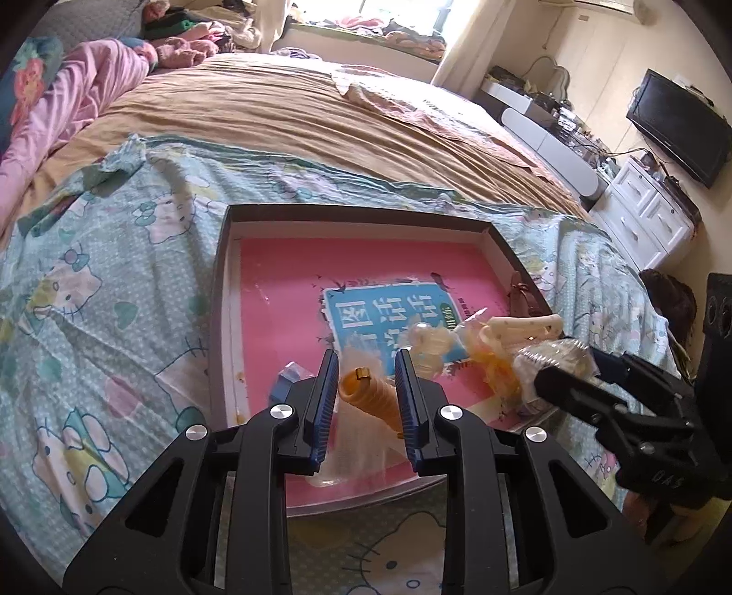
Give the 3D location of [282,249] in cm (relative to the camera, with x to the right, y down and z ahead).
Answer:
(-7.4, -3.8, 24.3)

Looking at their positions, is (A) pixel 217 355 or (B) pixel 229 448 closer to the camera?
(B) pixel 229 448

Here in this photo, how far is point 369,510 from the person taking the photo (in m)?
0.133

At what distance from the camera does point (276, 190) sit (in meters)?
0.303

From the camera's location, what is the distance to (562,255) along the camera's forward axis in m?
0.403

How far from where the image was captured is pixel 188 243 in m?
0.219

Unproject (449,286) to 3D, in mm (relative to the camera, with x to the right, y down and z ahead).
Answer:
(85, -6, 277)

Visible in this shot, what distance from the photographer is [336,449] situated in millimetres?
151

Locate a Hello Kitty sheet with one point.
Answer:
(115, 298)

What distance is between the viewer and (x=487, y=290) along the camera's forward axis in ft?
0.956

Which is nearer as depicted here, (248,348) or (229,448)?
(229,448)

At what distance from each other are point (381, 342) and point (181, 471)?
172 millimetres

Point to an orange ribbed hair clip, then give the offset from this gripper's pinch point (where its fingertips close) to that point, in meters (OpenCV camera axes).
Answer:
[371, 396], offset (0.003, 0.012, -0.011)

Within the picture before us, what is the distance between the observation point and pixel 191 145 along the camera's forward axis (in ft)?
1.089

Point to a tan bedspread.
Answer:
(298, 115)

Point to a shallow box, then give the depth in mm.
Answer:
[229, 275], 203 mm

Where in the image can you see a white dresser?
[641, 215]

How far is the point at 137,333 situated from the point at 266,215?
0.481ft

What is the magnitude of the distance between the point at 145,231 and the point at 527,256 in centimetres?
48.4

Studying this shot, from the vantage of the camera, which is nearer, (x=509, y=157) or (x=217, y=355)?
(x=217, y=355)

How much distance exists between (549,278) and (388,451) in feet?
1.067

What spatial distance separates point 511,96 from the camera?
1.678m
